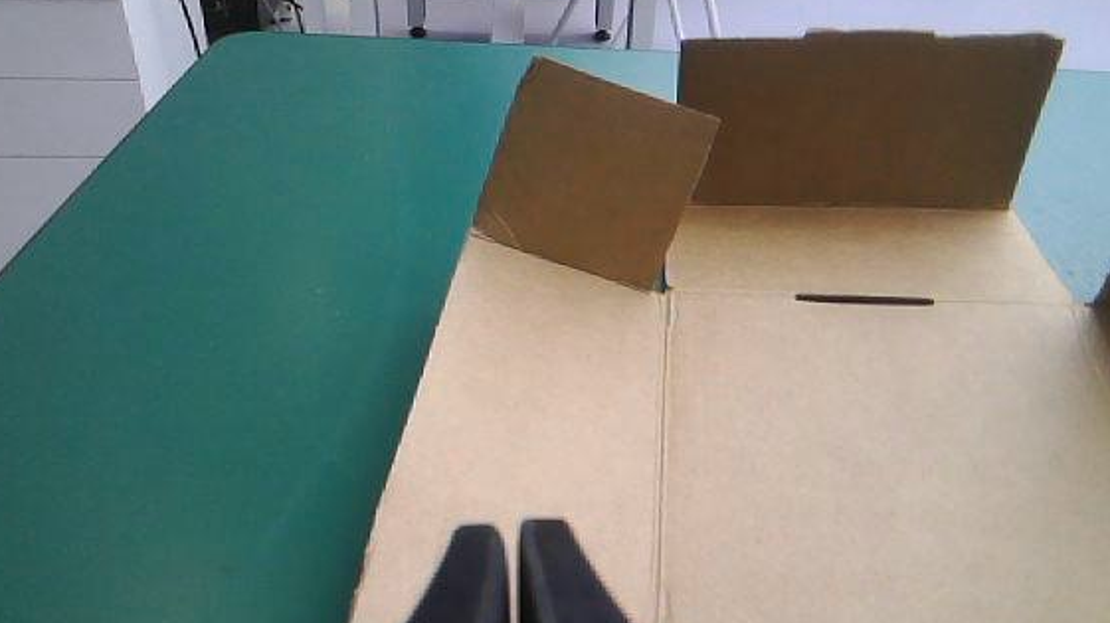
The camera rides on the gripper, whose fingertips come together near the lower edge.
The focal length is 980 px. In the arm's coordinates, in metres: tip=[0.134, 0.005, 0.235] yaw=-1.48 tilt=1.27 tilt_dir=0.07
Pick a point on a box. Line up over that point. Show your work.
Box: pixel (837, 449)
Going straight down, the gripper lands: below the image
Error right in the image ≈ 0.143 m
Error up in the image ≈ 0.201 m
Image right, in the arm's axes = (cos(yaw), sin(yaw)) = (cos(-1.48), sin(-1.48)) = (0.091, -0.996)
Image up, in the arm's axes = (-sin(yaw), cos(yaw)) = (0.996, 0.091)
Move = error right × image right + error up × image up = 0.143 × (0.091, -0.996) + 0.201 × (0.996, 0.091) = (0.213, -0.124) m
Target = tip + move = (0.134, 0.005) + (0.213, -0.124) = (0.347, -0.119) m
Distance to move = √(0.213² + (-0.124)²) = 0.246 m
Already lined up (within 0.02 m)? 0.246 ≥ 0.02, so no
